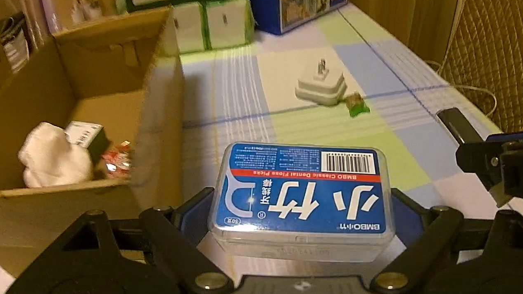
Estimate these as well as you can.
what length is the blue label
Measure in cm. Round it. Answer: 7 cm
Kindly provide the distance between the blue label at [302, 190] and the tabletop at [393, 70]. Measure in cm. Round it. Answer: 43 cm
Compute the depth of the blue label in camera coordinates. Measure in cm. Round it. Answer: 14 cm
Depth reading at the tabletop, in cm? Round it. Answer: 52 cm
